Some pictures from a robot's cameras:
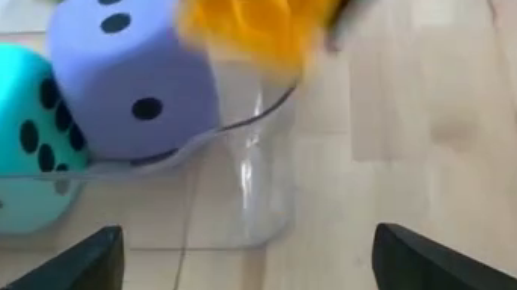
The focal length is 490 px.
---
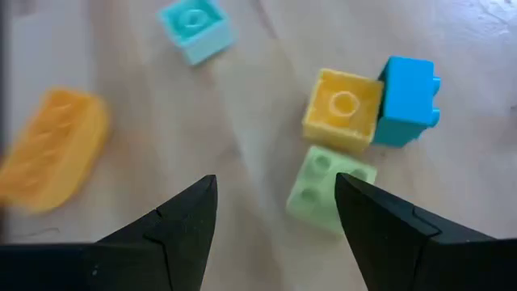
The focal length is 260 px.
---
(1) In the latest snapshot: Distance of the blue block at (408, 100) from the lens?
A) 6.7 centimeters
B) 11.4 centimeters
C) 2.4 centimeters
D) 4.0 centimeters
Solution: B
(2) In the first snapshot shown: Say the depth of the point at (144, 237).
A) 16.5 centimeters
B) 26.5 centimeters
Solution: B
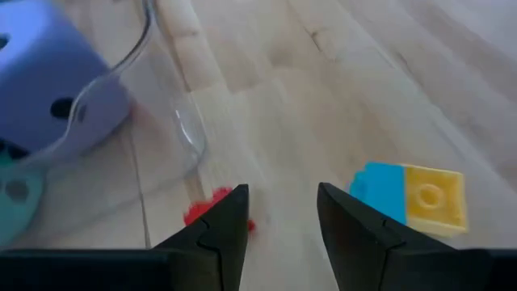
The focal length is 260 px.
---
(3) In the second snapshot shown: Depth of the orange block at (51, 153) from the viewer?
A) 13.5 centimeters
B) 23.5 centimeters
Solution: A
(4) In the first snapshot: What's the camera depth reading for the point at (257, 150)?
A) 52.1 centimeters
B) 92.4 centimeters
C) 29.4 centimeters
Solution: C
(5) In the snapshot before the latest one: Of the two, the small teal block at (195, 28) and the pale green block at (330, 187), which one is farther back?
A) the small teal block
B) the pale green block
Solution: A
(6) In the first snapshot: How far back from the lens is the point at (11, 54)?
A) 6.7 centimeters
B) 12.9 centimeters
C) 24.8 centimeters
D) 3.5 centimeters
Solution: C
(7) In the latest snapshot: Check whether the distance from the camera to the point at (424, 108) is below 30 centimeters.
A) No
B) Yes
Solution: B
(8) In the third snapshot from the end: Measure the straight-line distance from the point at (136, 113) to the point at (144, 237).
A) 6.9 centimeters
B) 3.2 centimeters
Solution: A
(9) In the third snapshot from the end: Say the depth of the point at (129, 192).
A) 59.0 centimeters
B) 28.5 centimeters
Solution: B
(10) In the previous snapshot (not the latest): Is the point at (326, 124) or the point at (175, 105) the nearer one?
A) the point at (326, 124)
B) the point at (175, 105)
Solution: A
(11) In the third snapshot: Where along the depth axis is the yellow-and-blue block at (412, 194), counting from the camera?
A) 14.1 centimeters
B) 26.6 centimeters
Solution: A
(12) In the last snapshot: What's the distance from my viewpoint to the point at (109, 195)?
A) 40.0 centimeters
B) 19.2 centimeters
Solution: B
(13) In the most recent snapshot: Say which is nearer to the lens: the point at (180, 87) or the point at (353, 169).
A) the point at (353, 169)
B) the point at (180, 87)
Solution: A
